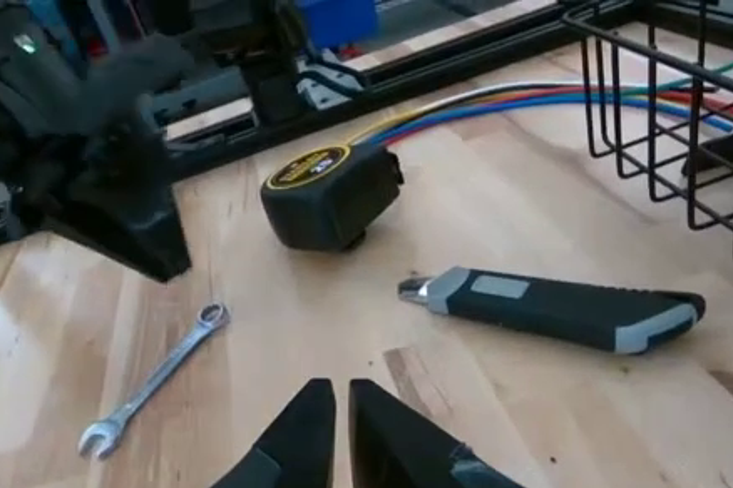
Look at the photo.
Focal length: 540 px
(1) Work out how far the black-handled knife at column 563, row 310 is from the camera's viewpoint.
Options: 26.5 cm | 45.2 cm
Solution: 26.5 cm
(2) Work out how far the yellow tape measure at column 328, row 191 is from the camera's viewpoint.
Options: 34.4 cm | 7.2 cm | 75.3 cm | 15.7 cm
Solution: 34.4 cm
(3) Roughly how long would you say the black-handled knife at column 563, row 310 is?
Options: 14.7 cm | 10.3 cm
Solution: 14.7 cm
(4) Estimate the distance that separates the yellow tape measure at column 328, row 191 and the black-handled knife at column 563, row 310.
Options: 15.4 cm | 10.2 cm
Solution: 15.4 cm
